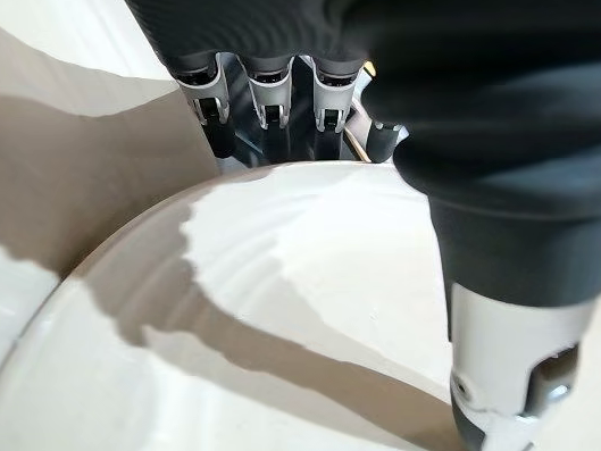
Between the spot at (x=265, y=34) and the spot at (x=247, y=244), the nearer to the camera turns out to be the spot at (x=265, y=34).
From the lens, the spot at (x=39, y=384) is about 4.1 inches away.
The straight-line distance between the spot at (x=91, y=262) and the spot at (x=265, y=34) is 3.9 inches.
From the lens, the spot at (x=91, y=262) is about 4.9 inches away.
